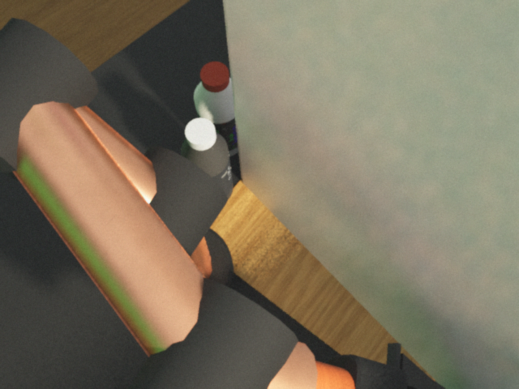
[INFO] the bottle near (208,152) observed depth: 66 centimeters
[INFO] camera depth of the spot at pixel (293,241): 76 centimeters
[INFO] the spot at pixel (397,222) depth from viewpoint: 49 centimeters
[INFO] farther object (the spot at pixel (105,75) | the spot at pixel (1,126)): The spot at pixel (105,75)
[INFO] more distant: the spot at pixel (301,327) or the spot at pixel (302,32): The spot at pixel (301,327)
